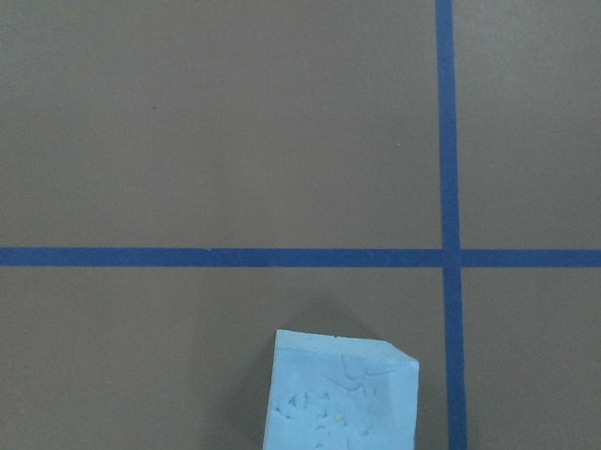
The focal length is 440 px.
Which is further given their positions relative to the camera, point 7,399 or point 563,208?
point 563,208

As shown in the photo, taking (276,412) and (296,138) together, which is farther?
(296,138)

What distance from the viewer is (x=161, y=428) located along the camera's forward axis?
232 millimetres

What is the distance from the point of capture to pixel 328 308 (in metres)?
0.241

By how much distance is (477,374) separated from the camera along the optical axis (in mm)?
241

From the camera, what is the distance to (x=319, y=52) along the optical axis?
0.256 m

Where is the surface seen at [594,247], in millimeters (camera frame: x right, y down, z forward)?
(169, 12, 250)

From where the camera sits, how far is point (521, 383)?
0.241 m

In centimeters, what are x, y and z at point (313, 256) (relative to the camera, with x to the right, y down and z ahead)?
(0.7, 1.7, 24.3)

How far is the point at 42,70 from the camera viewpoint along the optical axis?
0.813 ft

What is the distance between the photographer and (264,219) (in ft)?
0.802

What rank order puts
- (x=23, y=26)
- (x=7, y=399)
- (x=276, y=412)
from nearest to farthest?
1. (x=276, y=412)
2. (x=7, y=399)
3. (x=23, y=26)

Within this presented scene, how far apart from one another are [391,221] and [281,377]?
0.357 ft

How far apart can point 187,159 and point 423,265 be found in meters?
0.146

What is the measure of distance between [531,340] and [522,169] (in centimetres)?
9.8

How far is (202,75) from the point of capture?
251 mm

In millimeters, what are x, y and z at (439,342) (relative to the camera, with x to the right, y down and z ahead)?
(77, 64, 242)

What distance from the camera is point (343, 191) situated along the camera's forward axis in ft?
0.813

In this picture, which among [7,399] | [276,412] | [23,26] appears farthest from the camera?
[23,26]

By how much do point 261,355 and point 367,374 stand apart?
0.073 meters

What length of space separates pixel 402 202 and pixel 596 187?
0.115 m

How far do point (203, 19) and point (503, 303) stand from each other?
0.238 metres

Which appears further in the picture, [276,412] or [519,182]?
[519,182]
